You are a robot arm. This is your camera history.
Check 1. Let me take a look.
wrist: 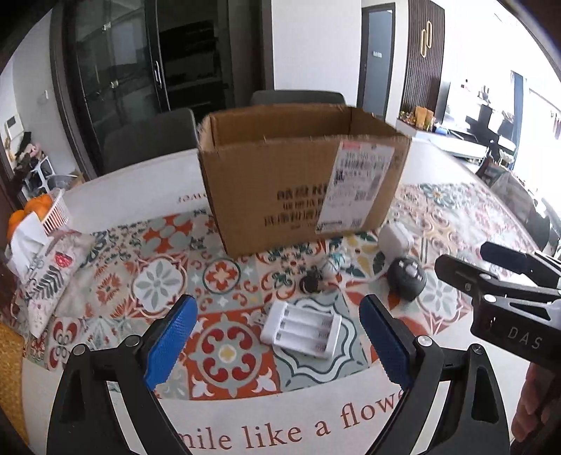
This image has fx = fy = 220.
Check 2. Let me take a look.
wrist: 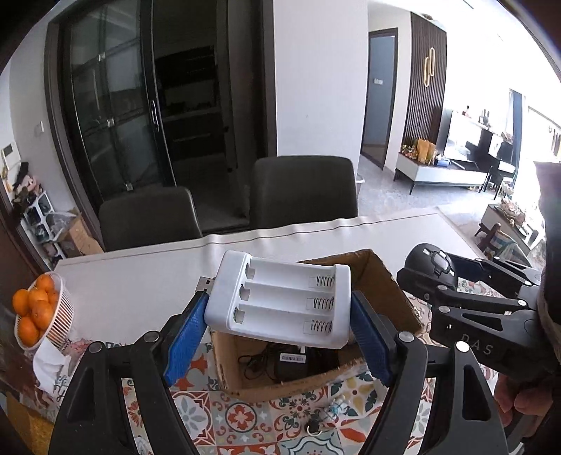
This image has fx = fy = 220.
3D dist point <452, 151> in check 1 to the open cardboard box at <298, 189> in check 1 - 126 in
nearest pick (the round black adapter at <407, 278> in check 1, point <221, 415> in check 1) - point <221, 415> in check 1
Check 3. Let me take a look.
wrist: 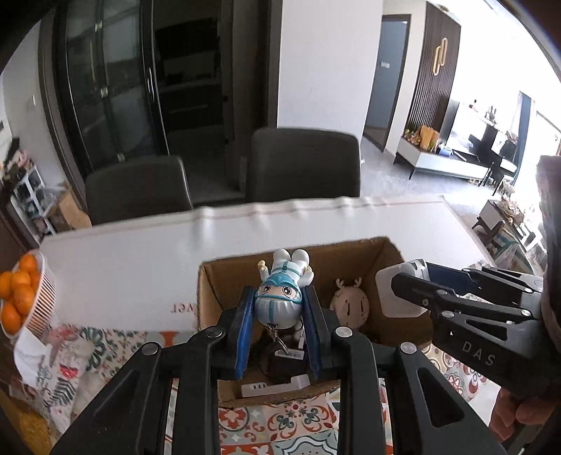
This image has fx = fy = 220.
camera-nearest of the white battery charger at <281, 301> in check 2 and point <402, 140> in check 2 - the white battery charger at <281, 301> in check 2
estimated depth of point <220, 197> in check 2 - 83 in
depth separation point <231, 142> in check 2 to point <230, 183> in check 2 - 9 in
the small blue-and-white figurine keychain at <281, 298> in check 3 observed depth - 4 in
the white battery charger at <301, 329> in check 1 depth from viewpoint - 8 in
